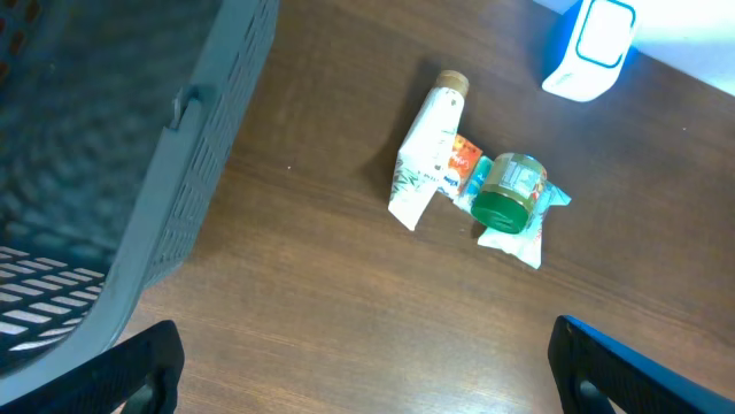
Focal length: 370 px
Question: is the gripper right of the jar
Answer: No

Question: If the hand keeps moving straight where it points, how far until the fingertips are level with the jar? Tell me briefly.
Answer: About 332 mm along the axis.

